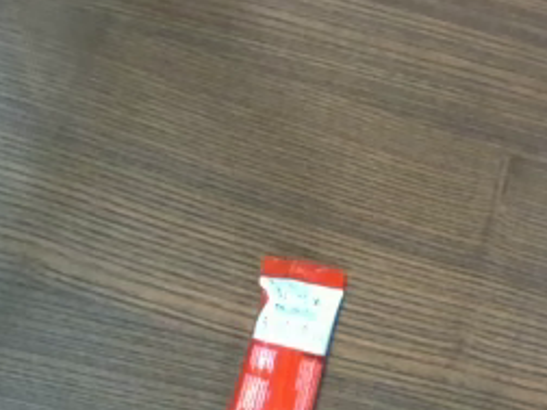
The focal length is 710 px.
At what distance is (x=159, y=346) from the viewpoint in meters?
0.249

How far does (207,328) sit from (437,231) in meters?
0.096

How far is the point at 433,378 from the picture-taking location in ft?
0.872

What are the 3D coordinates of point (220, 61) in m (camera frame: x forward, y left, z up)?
(0.271, 0.020, 0.054)

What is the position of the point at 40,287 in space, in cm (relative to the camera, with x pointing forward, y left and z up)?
(24.5, 8.3, -2.9)

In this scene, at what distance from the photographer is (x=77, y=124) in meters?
0.257

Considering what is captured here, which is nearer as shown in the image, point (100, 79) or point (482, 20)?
point (100, 79)

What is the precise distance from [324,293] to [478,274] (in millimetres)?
65

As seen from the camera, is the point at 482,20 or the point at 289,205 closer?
the point at 289,205

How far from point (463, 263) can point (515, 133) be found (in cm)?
5.7

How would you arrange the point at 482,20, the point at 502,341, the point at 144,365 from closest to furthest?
1. the point at 144,365
2. the point at 502,341
3. the point at 482,20

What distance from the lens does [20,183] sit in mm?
250

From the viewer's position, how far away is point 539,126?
291mm

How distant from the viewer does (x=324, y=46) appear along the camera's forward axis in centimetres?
28.0

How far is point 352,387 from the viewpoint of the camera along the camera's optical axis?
0.852 ft

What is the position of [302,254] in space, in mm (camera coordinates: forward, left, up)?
(264, -11, -19)

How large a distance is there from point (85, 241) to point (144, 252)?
2.1cm

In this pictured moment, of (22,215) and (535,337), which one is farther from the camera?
(535,337)

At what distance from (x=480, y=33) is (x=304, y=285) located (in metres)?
0.127

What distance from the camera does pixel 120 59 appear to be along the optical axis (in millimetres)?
264

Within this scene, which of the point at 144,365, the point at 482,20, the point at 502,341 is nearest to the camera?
the point at 144,365

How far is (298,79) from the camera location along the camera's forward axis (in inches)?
10.84
